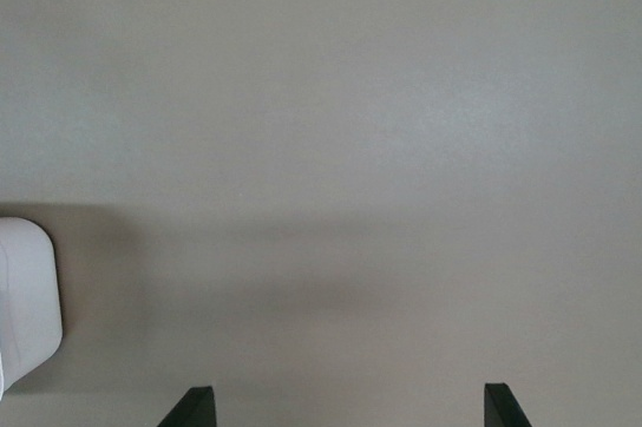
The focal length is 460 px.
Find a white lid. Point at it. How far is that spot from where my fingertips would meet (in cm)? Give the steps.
Where the fingertips would meet: at (350, 393), depth ≈ 16.4 cm
White lid: at (30, 301), depth ≈ 53.2 cm
Forward = object depth - fingertip depth = 53.2 - 16.4 = 36.8 cm
Right of the fingertips ≈ -40.1 cm
Down from the fingertips ≈ 2.8 cm
Distance = sqrt(forward^2 + right^2 + down^2) = sqrt(36.8^2 + (-40.1)^2 + 2.8^2) = 54.5 cm
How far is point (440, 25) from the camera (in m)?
0.554
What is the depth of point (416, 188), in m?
0.582
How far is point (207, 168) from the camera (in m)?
0.582
